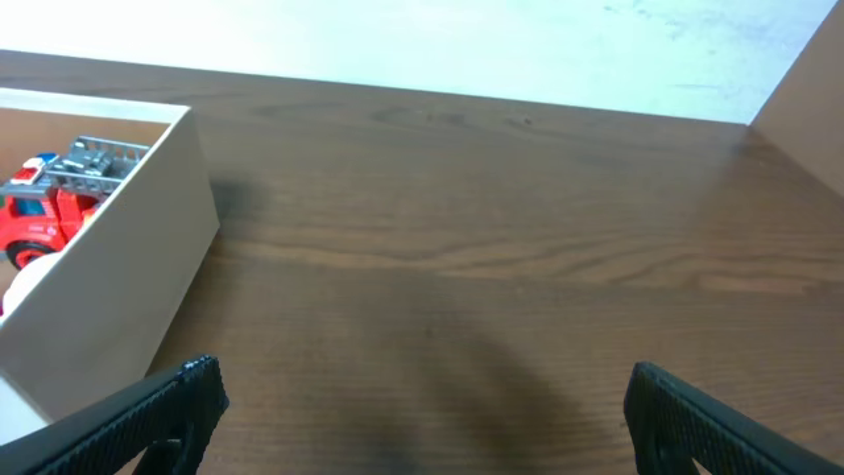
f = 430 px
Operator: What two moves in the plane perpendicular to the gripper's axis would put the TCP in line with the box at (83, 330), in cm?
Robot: 14.8 left, 4.5 down
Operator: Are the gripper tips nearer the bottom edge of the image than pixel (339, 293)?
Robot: yes
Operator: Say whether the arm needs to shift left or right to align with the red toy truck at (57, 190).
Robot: left
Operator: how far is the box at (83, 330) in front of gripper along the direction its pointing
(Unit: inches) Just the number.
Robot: 3.2
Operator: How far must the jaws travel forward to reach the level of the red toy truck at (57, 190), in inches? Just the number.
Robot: 6.5
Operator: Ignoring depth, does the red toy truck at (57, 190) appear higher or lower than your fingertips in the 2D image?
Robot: higher
